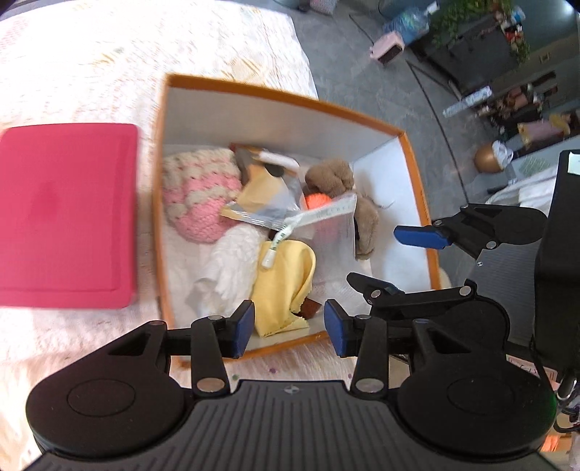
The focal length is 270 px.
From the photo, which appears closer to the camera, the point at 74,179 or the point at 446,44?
the point at 74,179

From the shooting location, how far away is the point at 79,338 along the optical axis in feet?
0.582

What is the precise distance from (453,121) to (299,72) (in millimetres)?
2217

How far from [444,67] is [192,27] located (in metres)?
2.801

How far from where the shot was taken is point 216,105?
20.7 cm

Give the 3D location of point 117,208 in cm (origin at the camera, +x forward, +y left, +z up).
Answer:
(12.3, 9.4, 1.7)

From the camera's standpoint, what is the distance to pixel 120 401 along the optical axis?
0.148 ft

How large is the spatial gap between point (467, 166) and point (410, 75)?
86.1cm

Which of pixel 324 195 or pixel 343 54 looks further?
pixel 343 54

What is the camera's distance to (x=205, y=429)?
0.143ft

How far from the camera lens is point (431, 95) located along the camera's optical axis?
1.793 m

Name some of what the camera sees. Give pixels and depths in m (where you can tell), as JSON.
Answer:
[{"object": "white fluffy cloth", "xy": [232, 265], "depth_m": 0.233}, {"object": "pink knitted hat", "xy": [201, 194], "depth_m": 0.254}, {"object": "pink lid", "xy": [67, 214], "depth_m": 0.107}, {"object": "orange box", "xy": [417, 174]}, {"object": "yellow cloth", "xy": [285, 279], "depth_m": 0.254}]

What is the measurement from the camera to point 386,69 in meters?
1.461

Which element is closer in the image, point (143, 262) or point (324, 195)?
point (143, 262)

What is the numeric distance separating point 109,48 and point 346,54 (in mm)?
1421

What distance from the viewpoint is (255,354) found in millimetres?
256

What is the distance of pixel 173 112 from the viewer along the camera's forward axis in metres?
0.206

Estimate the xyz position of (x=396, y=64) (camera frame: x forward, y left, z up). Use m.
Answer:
(1.582, -0.771, 1.311)
